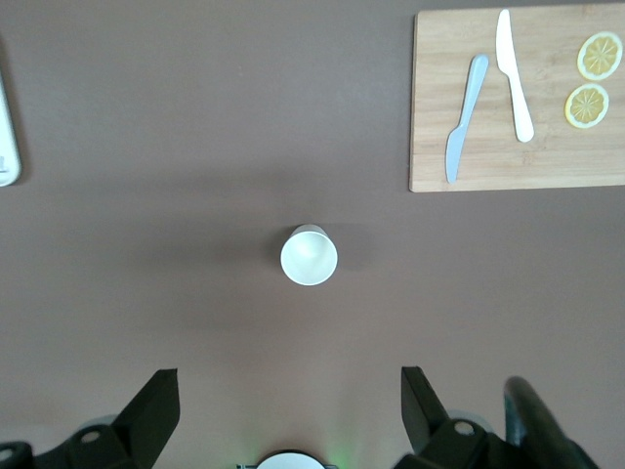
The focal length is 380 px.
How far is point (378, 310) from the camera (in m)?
0.62
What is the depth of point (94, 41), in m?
0.51
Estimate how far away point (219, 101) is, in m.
0.53
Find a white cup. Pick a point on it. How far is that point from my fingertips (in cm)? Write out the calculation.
Where the fingertips would meet: at (289, 373), depth ≈ 16.4 cm
White cup: at (309, 258), depth ≈ 55.1 cm
Forward = object depth - fingertip depth = 55.1 - 16.4 = 38.7 cm
Right of the fingertips ≈ 0.3 cm
Down from the fingertips ≈ -2.7 cm
Total distance = √(forward² + right² + down²) = √(38.7² + 0.3² + (-2.7)²) = 38.8 cm
